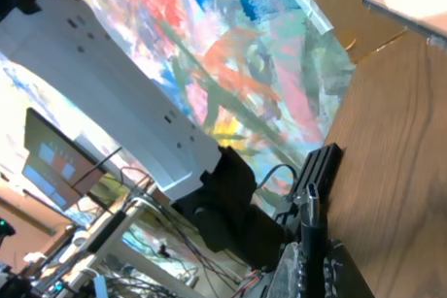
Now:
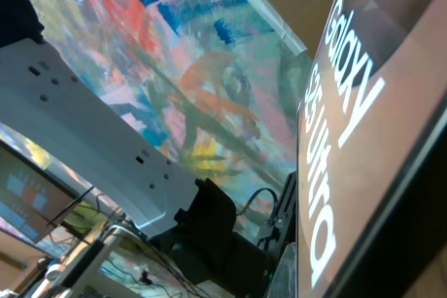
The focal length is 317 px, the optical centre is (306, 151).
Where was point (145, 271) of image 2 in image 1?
[163, 244]
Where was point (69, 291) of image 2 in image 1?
[93, 257]
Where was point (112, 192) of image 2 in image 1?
[138, 151]
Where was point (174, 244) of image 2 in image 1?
[197, 207]
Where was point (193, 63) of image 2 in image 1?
[218, 39]
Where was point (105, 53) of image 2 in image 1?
[132, 27]
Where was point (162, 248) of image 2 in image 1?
[185, 212]
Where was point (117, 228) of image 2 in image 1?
[138, 201]
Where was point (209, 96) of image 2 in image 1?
[232, 74]
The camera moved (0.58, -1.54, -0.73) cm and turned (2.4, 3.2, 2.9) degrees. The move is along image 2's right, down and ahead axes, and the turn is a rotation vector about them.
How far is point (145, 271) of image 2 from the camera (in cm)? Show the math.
In image 1: (163, 244)
Lens distortion: small
With the camera's turn undone = (163, 244) rotated by (-2.4, -3.2, -2.9) degrees = (144, 269)
Shift in y = 269 - 271 = -2 px, too small to triangulate
Estimated depth ≈ 245.4 cm
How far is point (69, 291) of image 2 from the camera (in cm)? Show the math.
In image 1: (93, 257)
Lens distortion: small
With the camera's turn undone = (93, 257) rotated by (-2.4, -3.2, -2.9) degrees = (69, 288)
Shift in y = 288 - 291 = -3 px, too small to triangulate
Estimated depth ≈ 114.1 cm
